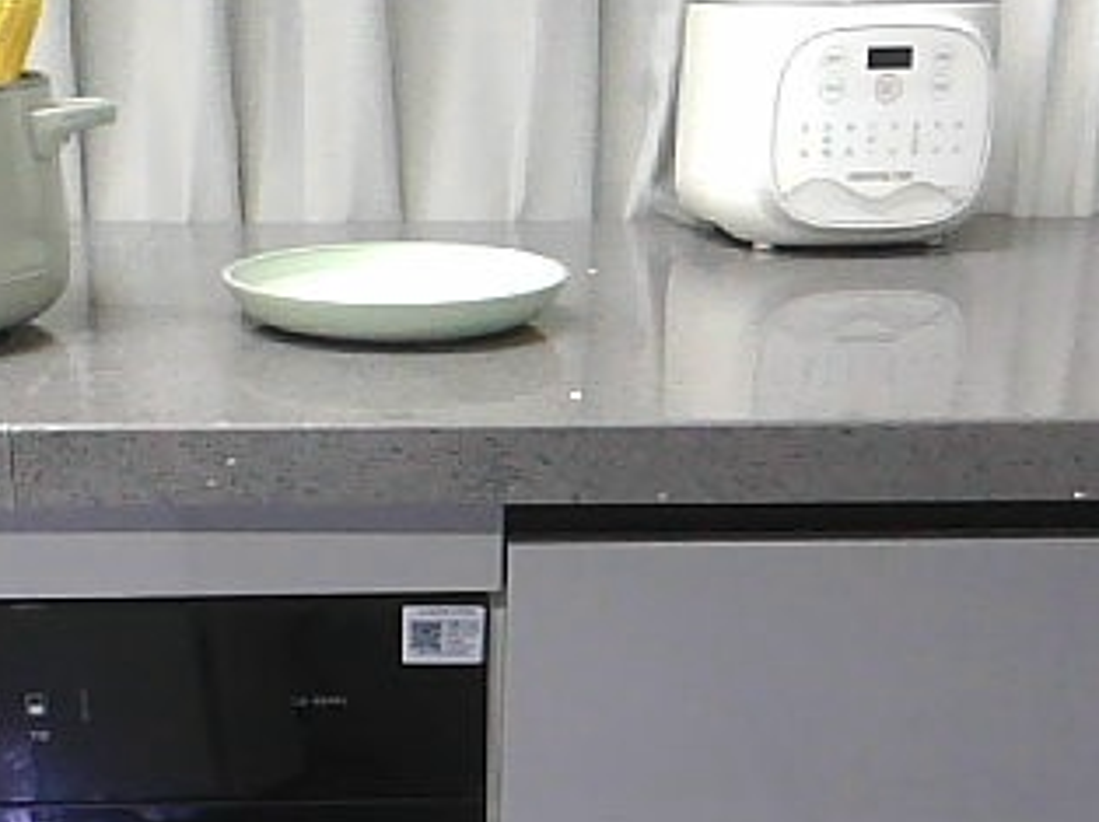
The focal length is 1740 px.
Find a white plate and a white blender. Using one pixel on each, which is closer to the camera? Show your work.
White plate: at (299, 302), depth ≈ 93.4 cm
White blender: at (838, 71), depth ≈ 115.6 cm
Depths: 93.4 < 115.6
Answer: white plate
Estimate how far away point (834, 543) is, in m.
0.82
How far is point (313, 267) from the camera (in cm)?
107.3
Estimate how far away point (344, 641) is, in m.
0.84
